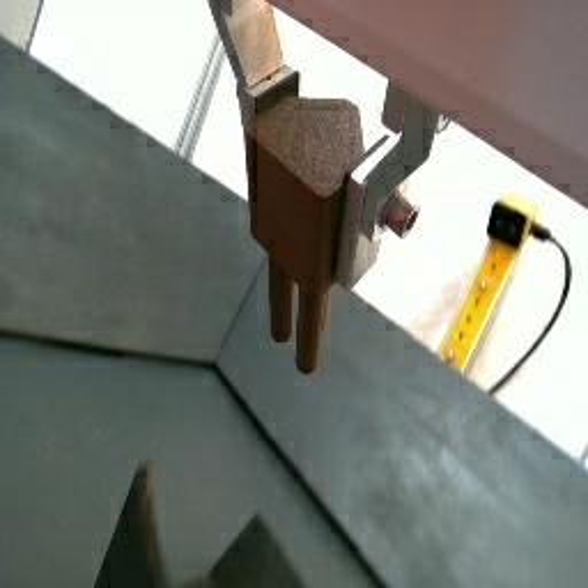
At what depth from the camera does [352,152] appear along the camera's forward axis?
0.12 m

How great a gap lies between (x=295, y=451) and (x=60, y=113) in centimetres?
34.9

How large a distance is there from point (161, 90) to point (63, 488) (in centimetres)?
90.8

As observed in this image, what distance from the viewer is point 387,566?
303 mm

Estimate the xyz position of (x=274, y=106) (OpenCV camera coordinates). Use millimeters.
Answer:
(-5, -53, 134)

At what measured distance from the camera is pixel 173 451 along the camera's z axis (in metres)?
0.30

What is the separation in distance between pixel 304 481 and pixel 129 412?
6.87 inches

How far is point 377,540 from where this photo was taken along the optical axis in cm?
31.5

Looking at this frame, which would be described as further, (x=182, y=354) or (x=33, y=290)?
(x=182, y=354)

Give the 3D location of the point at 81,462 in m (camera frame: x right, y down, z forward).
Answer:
(-0.138, 0.084, 0.239)

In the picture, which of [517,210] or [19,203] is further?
[517,210]

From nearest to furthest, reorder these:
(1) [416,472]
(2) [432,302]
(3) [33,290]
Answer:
(3) [33,290] → (1) [416,472] → (2) [432,302]

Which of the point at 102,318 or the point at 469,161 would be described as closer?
the point at 102,318

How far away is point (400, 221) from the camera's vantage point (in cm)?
10.8

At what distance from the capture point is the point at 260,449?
0.38 m

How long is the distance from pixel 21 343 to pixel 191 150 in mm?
727

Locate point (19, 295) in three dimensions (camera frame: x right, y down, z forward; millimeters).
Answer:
(-224, -1, 298)

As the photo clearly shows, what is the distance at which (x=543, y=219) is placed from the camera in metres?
0.48

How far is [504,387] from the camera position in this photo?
1.546 ft

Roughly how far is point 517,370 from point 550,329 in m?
0.06

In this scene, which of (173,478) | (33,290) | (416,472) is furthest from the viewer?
(416,472)

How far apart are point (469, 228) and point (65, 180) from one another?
53.2 centimetres

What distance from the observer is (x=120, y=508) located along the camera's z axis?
228 millimetres
